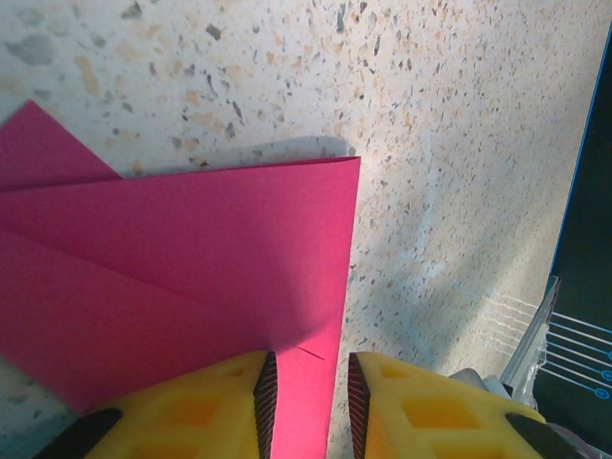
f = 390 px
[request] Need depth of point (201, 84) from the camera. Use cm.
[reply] 6.6 cm
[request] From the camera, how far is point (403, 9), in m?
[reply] 0.104 m
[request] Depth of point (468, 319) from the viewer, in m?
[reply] 0.235 m
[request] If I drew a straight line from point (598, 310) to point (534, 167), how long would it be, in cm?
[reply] 38.1 cm
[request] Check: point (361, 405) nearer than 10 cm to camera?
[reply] yes
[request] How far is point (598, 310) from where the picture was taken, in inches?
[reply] 20.6 in
